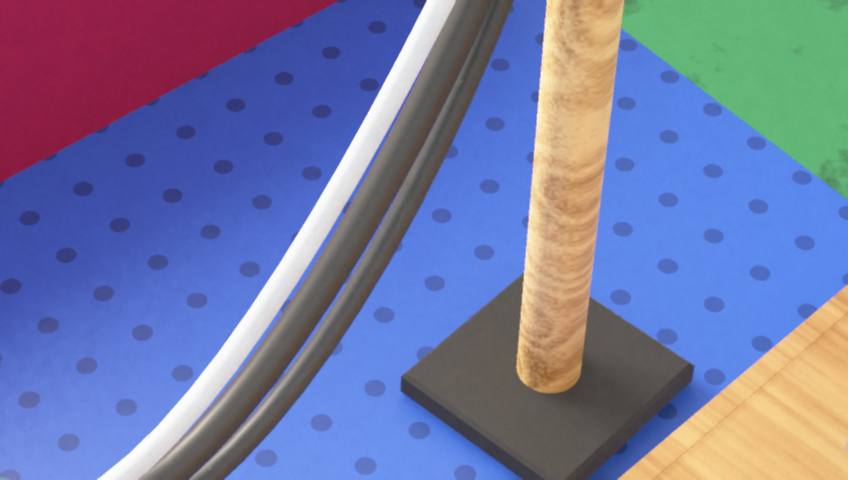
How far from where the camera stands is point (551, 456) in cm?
100.2

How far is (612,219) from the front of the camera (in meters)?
1.122

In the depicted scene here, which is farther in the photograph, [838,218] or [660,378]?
[838,218]

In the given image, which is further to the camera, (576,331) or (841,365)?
(576,331)

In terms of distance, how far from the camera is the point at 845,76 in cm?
232.8

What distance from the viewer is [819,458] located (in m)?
0.760

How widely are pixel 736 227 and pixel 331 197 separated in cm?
37.5

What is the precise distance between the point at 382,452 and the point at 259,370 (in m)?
0.211

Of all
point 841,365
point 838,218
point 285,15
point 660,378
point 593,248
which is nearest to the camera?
point 841,365

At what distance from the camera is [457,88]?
2.714 feet

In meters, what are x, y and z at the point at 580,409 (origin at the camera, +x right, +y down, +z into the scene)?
(0.071, 0.077, 1.021)

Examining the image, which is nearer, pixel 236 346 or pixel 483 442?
pixel 236 346

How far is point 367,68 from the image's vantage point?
119.2 centimetres

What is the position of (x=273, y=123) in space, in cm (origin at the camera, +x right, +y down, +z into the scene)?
(-7.8, -6.0, 116.2)

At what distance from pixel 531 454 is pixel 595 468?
31 millimetres

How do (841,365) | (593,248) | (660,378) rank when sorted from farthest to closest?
(660,378) → (593,248) → (841,365)

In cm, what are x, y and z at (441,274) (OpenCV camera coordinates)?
(0.9, 1.7, 109.4)

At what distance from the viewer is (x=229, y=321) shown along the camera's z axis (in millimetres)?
1071

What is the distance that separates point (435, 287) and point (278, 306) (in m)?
0.294

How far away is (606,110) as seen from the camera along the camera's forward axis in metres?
0.902

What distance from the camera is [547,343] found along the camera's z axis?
3.284 feet

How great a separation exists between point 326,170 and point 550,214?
8.86 inches

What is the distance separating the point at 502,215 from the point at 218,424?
0.337 meters
